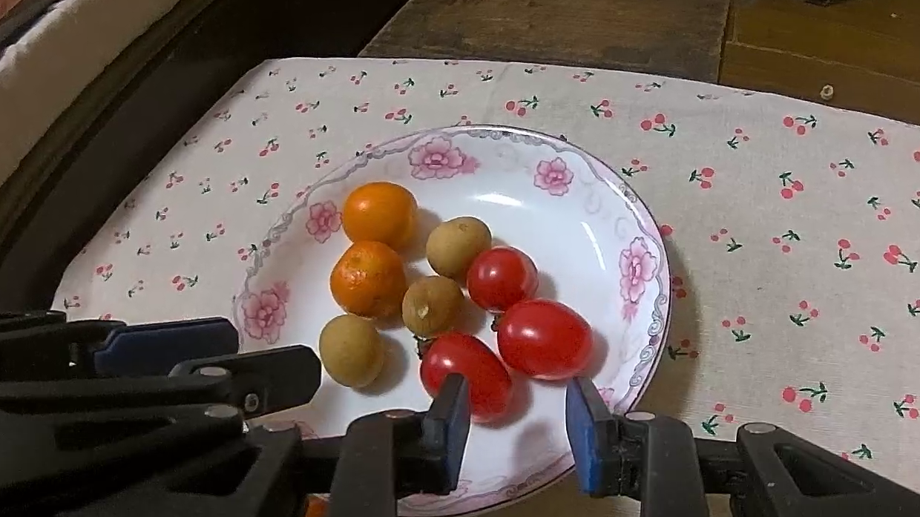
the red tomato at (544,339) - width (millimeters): 36
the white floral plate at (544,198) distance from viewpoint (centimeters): 25.9
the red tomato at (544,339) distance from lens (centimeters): 19.8
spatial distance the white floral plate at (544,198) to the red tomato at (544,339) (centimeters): 8.4
